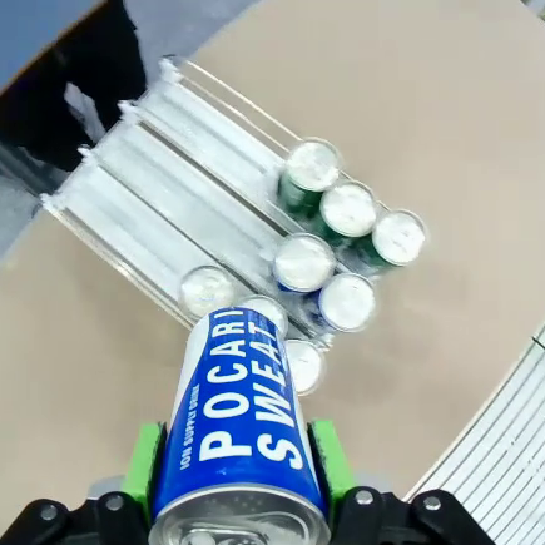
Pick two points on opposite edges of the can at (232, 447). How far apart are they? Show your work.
Physical size: about 4.2 cm
Edges: (167, 444), (311, 451)
Size in the image = sqrt((311 - 167)^2 + (451 - 444)^2) = 144 px
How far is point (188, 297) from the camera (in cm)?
40.6
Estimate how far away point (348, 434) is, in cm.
52.0
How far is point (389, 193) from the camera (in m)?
0.528
